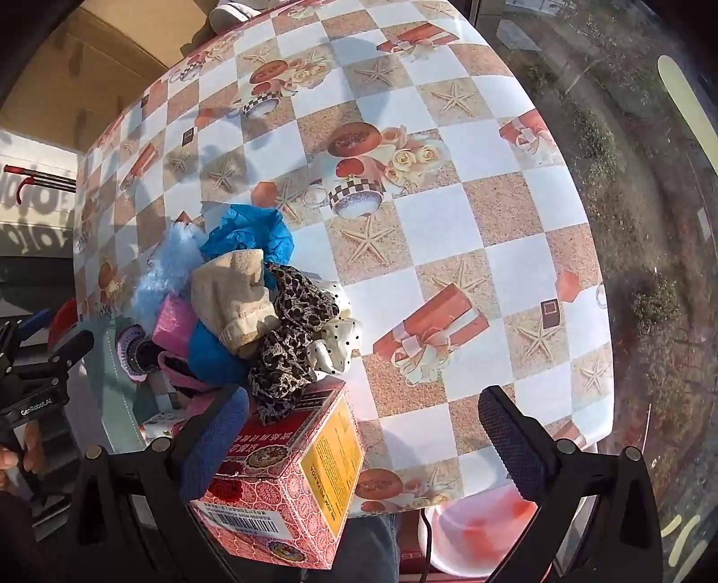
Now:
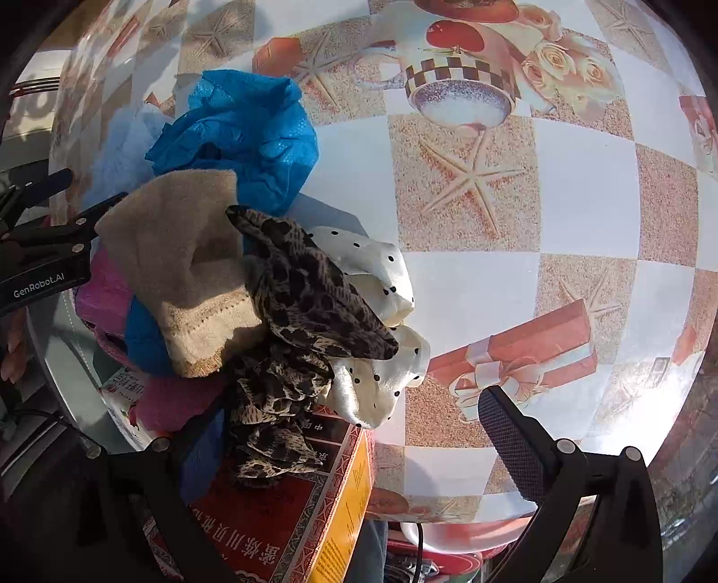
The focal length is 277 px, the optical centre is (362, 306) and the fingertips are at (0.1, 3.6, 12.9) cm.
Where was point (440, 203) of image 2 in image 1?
[355, 257]
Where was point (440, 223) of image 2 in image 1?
[357, 267]
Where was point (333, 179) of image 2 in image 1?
[302, 256]
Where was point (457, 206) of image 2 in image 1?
[364, 256]
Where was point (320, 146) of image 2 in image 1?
[294, 241]
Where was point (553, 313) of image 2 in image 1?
[436, 296]
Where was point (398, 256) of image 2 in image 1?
[339, 286]
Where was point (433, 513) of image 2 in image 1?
[425, 486]
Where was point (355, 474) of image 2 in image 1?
[340, 416]
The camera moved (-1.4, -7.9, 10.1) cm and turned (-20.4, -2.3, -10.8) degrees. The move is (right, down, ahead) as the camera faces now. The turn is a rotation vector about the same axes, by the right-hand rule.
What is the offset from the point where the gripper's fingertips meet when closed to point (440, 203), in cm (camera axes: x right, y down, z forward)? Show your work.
Same point in image 1: (355, 257)
Lens distortion: too large to triangulate
Depth ≈ 11.1 cm
Right of the camera ≈ 3.4 cm
Down from the camera ≈ -4.4 cm
From the fingertips = (right, down, depth) - fingertips = (3.4, -4.4, 11.1) - (0.1, 3.6, 12.9) = (3.3, -8.0, -1.8) cm
Between the fingers? no
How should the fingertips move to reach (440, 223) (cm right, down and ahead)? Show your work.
Same point in image 1: (357, 267)
Lens distortion: small
Without the rotation = (357, 267) rotated by (20.4, 2.3, 10.8) degrees = (387, 158)
Parallax in y = 158 - 223 = -65 px
Pixels from centre = 158 - 306 = -148 px
Depth = (focal length × move down - pixels from centre × move ahead) / parallax = (277 × (-7.9) - (-148) × 10.1) / (-65) = (-2188.3 - (-1494.8)) / (-65) = -693.5 / (-65) = 10.7 cm
Right of the camera ≈ 3.2 cm
Down from the camera ≈ -3.4 cm
From the fingertips = (right, down, depth) - fingertips = (3.2, -3.4, 10.7) - (0.1, 3.6, 12.9) = (3.1, -7.0, -2.2) cm
Between the fingers? no
